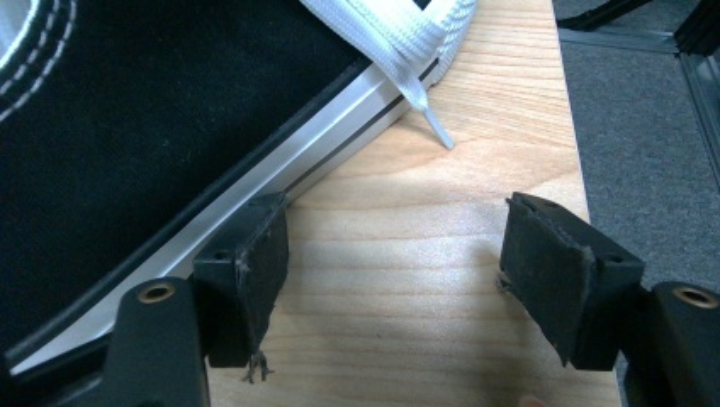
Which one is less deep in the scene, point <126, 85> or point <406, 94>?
Point <126, 85> is closer to the camera.
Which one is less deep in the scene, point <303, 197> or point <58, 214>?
Point <58, 214> is closer to the camera.
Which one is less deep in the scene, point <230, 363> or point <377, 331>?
Point <230, 363> is closer to the camera.
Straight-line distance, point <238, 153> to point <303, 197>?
About 1.3 in.
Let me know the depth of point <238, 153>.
Point <238, 153> sits about 3.5 in away.
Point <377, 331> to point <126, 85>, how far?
It comes to 3.2 in.
